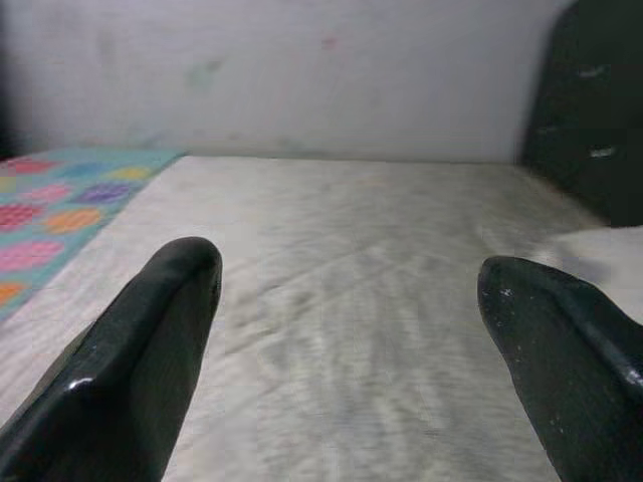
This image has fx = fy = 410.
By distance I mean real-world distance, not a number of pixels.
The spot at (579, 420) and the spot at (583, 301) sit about 0.8 in from each other.
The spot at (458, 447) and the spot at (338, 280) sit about 14.3 in from each other.
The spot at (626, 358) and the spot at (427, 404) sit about 20.1 in from each other.
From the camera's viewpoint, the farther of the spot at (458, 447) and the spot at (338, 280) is the spot at (338, 280).
